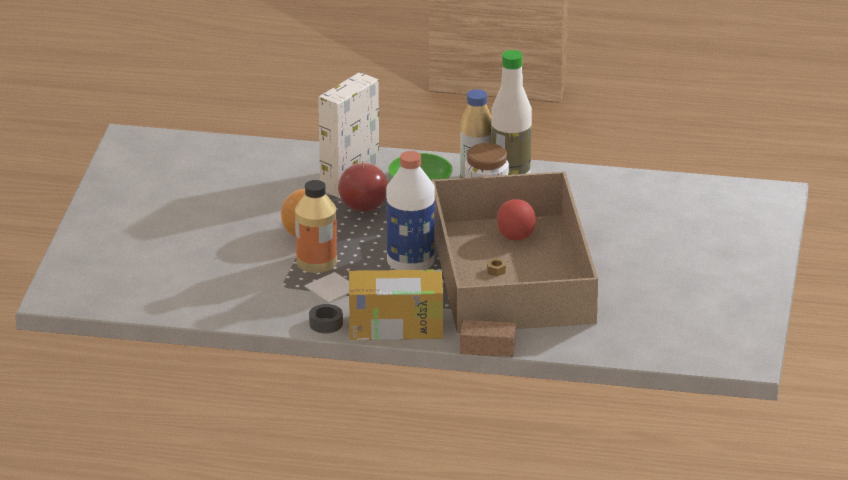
> Which has the larger distance to the camera, the bottle near (513, 115) or the spot at pixel (449, 147)?
spot at pixel (449, 147)
> Give me the depth of the spot at pixel (398, 235). [metres] Round it. Number only.
5.1
> Camera distance of the box near (348, 128) in metres? Round it. Number only.
5.3
> how much further is the spot at pixel (813, 158) than the spot at pixel (247, 206) from the cam
[metres] Round it. Number only.
1.9
> I'm wondering how far the spot at pixel (247, 206) is from the bottle near (513, 115). [metres] Round it. Number only.
0.4
> Report the point-to-point distance between the box near (348, 128) and the spot at pixel (781, 223). [metres] Round it. Number only.
0.7
